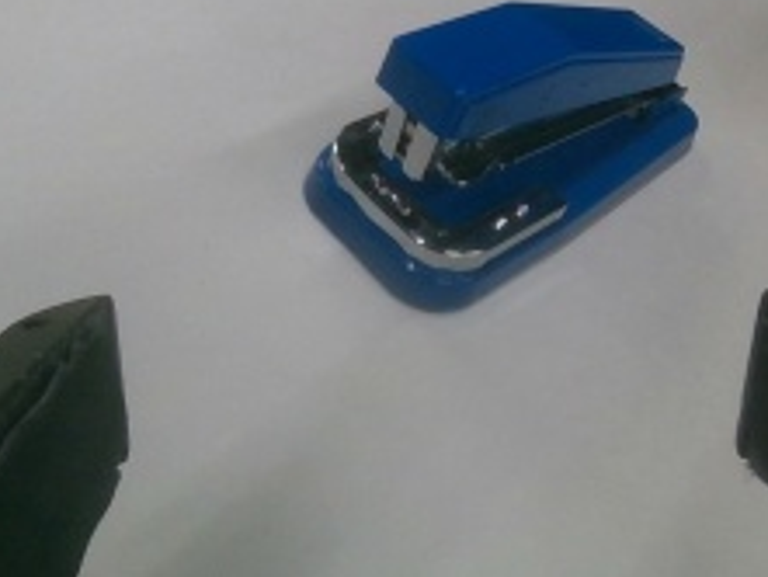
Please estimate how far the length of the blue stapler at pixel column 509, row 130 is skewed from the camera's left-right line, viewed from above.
40 deg.
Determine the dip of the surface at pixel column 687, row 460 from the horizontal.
0 deg.
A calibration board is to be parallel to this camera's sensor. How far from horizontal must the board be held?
40 deg.
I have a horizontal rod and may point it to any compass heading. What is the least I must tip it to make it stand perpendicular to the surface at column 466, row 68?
86 deg.
